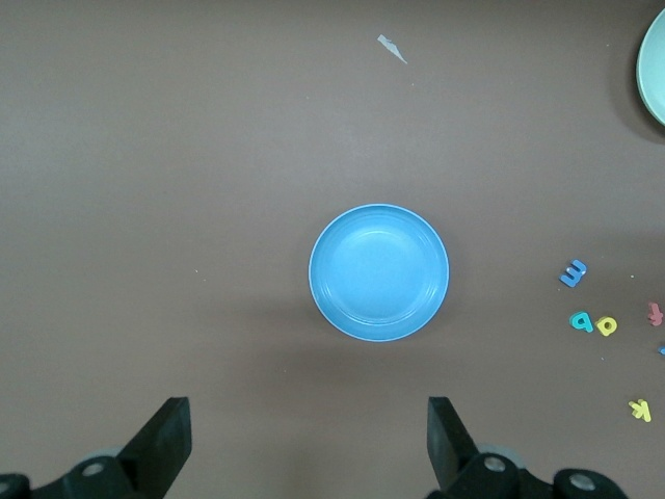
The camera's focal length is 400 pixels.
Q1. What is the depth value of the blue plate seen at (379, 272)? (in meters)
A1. 0.586 meters

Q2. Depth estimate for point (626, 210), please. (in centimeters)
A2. 57.0 centimeters

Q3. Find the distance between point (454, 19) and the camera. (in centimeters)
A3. 55.4 centimeters

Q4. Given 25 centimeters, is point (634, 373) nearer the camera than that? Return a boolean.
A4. False

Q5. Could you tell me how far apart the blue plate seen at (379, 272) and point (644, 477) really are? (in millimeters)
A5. 510 millimeters

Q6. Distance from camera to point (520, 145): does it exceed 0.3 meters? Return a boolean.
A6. True

